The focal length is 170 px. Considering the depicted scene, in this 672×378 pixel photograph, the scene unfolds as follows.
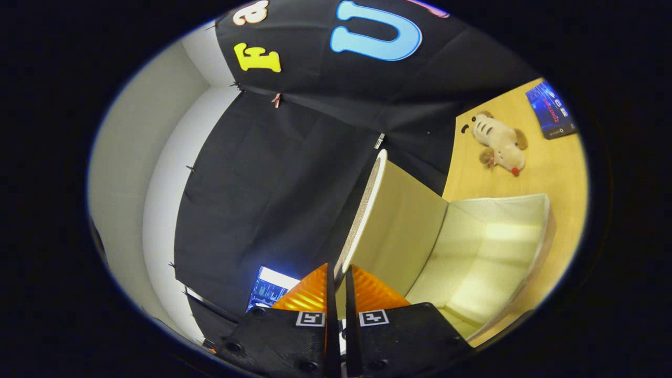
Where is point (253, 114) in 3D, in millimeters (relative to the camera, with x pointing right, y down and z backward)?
(-617, -666, -984)

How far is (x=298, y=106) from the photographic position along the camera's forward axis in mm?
989

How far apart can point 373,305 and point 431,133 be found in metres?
1.039

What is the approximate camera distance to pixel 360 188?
996 millimetres

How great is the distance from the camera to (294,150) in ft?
3.226

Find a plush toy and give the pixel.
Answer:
(501, 144)

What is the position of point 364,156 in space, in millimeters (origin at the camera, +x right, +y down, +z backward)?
(144, -268, -997)

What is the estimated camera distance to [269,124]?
38.76 inches

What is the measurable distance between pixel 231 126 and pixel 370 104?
98.0cm

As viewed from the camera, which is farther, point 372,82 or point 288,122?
point 288,122

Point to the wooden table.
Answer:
[562,173]

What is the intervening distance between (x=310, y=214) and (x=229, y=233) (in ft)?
1.893

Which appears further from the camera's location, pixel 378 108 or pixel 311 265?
pixel 311 265

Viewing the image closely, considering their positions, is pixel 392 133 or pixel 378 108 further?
pixel 392 133

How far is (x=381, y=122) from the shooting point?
0.931 m

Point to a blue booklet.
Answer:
(551,110)

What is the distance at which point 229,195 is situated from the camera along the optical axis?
0.956m

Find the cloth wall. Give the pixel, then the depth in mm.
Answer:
(273,178), 974 mm

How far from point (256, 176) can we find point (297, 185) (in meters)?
0.281

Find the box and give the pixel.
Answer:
[488,252]

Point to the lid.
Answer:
(399,231)

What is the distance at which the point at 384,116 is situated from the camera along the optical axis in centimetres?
88.8

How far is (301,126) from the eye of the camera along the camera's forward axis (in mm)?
988
